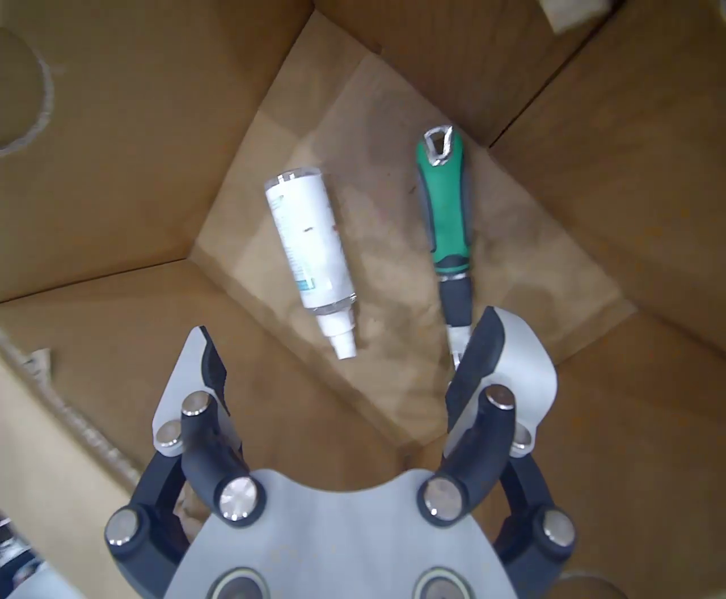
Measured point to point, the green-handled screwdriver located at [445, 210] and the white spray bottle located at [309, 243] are 8.8 cm apart.
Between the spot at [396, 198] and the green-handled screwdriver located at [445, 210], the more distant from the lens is the spot at [396, 198].
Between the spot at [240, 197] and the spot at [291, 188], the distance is 7.7 cm.
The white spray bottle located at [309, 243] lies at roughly 17.9 cm from the camera.
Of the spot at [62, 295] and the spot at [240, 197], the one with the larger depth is the spot at [240, 197].
